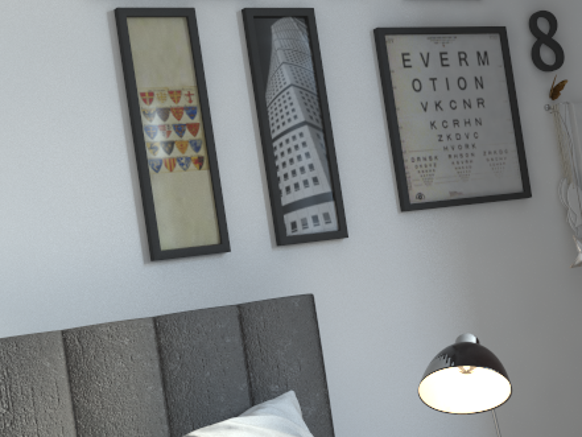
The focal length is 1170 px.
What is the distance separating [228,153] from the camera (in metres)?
2.43

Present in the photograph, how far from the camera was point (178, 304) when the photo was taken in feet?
7.67

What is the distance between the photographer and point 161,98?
7.78 feet

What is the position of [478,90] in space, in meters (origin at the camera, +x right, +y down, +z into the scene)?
(0.44, -0.30, 2.74)

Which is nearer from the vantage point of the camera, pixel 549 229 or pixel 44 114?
pixel 44 114

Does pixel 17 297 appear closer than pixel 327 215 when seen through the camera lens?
Yes

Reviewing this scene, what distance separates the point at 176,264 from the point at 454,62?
84 cm

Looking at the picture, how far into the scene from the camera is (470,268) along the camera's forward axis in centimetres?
267

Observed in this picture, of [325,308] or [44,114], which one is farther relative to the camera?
[325,308]

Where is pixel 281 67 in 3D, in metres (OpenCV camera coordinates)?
(-0.02, -0.32, 2.50)

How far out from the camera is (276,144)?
2.47 m

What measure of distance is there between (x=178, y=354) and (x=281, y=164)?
518 mm

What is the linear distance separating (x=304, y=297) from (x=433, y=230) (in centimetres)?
48

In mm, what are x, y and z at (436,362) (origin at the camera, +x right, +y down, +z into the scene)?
(237, 235, 1896)

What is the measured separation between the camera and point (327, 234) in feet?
8.17

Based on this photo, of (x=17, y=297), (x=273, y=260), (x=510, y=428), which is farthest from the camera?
(x=510, y=428)

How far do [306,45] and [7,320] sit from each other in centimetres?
86

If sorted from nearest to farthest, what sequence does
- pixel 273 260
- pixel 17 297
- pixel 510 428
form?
pixel 17 297, pixel 273 260, pixel 510 428

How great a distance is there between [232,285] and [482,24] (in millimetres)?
914

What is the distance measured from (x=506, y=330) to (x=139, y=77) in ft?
3.34

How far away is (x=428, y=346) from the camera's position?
2.59 metres

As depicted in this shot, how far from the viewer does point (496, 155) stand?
2.74 metres

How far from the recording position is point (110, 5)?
7.75 feet
